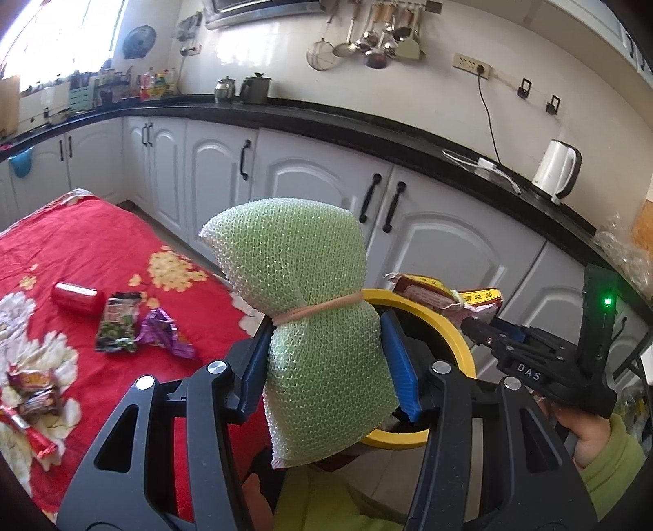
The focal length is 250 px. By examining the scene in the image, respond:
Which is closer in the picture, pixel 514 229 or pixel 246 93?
pixel 514 229

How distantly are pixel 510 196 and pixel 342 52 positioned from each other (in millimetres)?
985

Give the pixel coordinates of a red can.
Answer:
(76, 297)

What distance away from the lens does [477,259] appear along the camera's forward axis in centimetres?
50.1

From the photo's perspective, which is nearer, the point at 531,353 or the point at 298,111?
the point at 531,353

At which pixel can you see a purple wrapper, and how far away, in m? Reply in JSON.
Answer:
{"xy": [165, 333], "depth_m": 0.194}

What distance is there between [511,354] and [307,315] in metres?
0.16

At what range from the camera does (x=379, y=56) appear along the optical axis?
80.9cm

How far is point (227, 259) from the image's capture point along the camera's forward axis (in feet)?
0.32

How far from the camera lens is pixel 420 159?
46.0 centimetres

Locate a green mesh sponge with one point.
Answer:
[310,311]

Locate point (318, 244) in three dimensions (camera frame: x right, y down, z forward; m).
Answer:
(-0.004, -0.007, 0.111)

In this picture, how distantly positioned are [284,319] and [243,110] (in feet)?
2.34

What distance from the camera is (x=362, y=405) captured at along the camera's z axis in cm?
9.4

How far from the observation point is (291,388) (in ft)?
0.28

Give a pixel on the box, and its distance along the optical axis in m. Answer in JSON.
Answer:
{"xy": [445, 298], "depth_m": 0.217}

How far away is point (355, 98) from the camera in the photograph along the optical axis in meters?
0.97

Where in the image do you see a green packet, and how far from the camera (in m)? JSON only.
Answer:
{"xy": [118, 323], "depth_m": 0.192}

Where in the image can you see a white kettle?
[557, 168]

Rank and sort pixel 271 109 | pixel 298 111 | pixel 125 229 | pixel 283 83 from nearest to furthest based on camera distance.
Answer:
pixel 125 229, pixel 271 109, pixel 298 111, pixel 283 83

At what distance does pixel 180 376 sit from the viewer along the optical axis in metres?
0.19

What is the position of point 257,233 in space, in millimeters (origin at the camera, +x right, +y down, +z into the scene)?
(-28, -11, 101)

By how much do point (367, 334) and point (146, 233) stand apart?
386 mm
